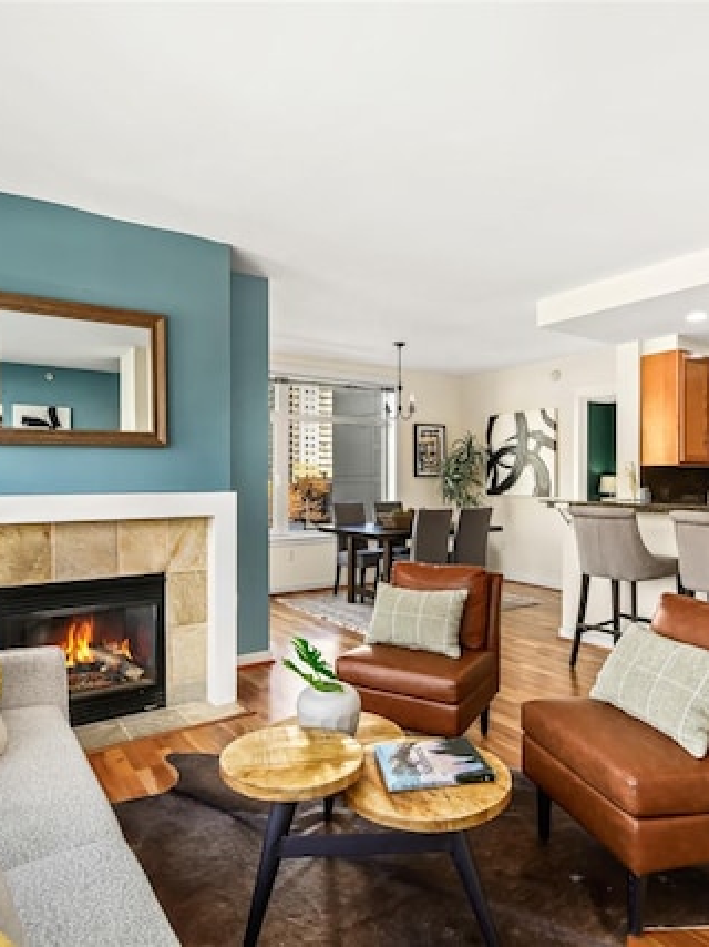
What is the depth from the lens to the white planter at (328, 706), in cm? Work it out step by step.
Edge pixels: (296, 709), (361, 709)
True size across the line of sight ≈ 20.4 cm
Size in pixels = 361 - 296 = 65 px
Focal length ≈ 640 px
Distance = focal length * true size / size in pixels = 640 * 20.4 / 65 = 200.9 cm
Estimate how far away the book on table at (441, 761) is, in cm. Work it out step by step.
Edge pixels: (377, 768), (483, 757)
True size across the line of sight ≈ 29.9 cm
Size in pixels = sqrt((483 - 377)^2 + (768 - 757)^2) = 107 px
Distance = focal length * true size / size in pixels = 640 * 29.9 / 107 = 178.8 cm
